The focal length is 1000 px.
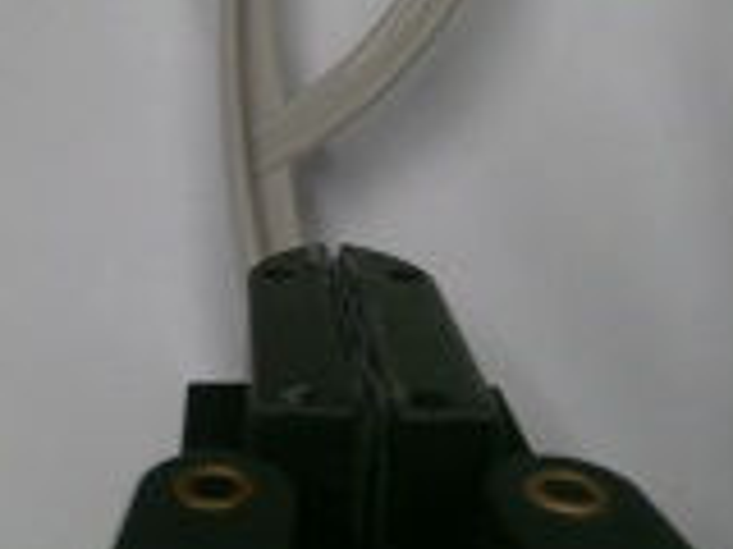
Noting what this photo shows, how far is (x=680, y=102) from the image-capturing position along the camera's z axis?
17.3 centimetres

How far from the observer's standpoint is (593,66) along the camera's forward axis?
176mm

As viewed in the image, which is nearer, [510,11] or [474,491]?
[474,491]

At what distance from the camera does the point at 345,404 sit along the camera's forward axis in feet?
0.26

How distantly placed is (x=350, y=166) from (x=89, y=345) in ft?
0.17

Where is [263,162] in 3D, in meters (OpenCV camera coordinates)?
(-0.017, -0.018, 0.158)

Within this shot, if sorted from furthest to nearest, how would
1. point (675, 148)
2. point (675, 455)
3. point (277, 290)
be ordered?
point (675, 148) → point (675, 455) → point (277, 290)

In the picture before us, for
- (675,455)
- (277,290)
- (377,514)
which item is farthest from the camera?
(675,455)

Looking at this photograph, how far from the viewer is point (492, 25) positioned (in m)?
0.18

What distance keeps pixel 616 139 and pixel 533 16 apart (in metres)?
0.03

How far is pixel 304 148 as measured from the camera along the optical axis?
15.8cm

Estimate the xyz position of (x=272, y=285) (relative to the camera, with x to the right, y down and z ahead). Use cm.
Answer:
(-1.0, 0.1, 10.5)

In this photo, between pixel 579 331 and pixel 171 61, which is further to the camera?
pixel 171 61

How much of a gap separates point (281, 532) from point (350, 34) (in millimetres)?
127

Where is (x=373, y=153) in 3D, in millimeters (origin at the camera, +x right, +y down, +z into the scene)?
(1, -20, 168)

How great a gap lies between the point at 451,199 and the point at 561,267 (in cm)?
2.0

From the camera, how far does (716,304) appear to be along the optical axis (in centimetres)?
15.7

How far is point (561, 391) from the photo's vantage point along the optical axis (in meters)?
0.15

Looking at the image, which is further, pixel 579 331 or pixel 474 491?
pixel 579 331

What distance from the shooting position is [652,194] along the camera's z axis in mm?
165

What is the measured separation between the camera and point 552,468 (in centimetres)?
7.8

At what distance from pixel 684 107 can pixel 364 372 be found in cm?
10.8
